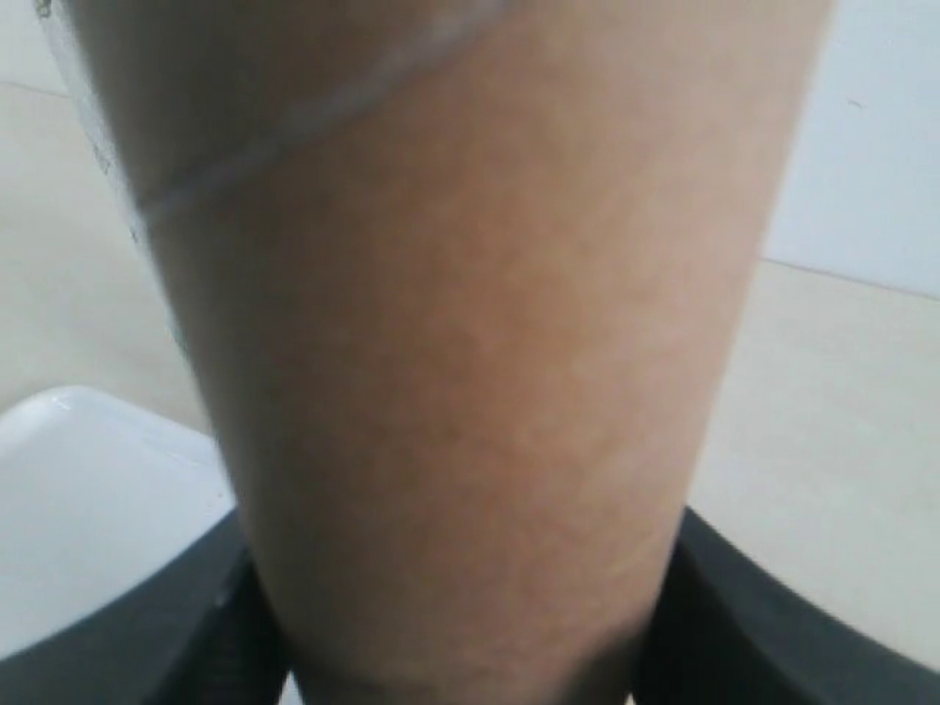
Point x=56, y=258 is 0 mm above the table.
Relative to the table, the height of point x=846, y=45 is 138 mm.
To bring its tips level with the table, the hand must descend 169 mm.
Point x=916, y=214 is 51 mm above the table.
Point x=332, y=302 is 238 mm above the table.
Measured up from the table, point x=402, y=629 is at 200 mm.
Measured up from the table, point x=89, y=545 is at 0 mm.
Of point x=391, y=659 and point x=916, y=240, point x=391, y=659 is higher.
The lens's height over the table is 267 mm.
